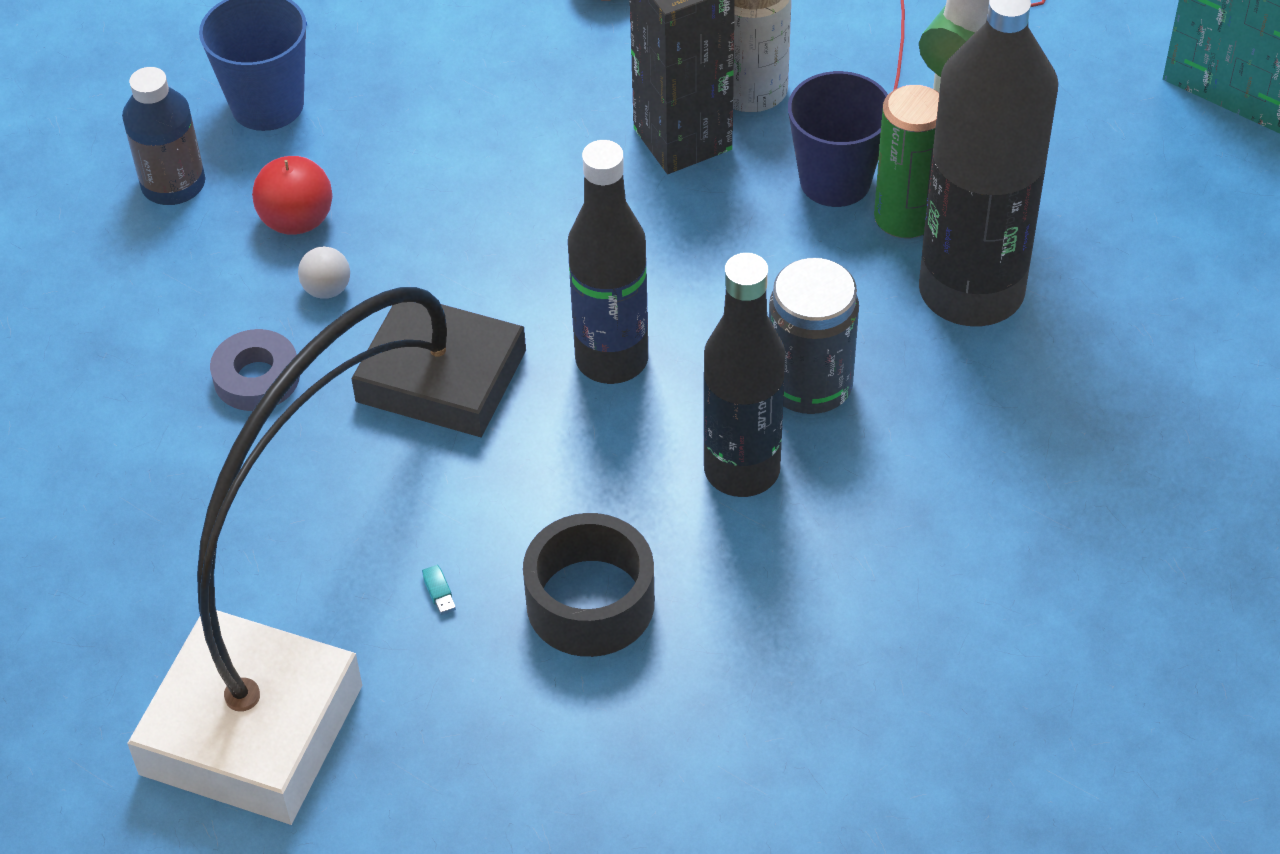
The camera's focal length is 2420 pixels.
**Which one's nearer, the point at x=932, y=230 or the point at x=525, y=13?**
the point at x=932, y=230

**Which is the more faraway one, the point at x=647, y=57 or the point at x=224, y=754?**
the point at x=647, y=57

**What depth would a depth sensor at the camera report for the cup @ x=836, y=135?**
6.8 ft

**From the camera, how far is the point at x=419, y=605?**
6.0 ft

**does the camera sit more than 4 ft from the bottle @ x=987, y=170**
yes

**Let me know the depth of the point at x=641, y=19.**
6.5 ft

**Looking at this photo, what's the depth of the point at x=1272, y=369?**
6.4 ft

